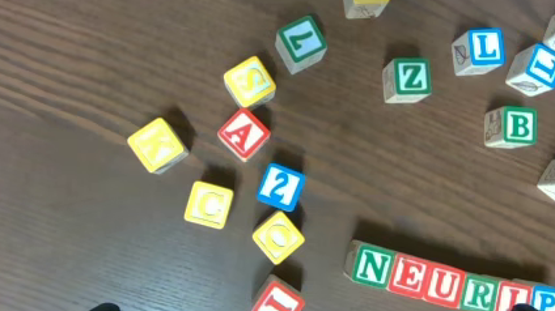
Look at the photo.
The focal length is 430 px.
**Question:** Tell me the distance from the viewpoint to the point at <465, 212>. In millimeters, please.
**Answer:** 358

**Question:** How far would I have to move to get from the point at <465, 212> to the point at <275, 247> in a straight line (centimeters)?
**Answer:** 17.2

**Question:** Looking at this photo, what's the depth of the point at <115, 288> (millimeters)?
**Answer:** 335

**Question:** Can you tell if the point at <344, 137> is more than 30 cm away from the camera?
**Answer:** Yes.

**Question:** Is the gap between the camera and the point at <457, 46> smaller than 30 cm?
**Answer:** No.

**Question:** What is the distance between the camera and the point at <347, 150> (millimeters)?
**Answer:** 357

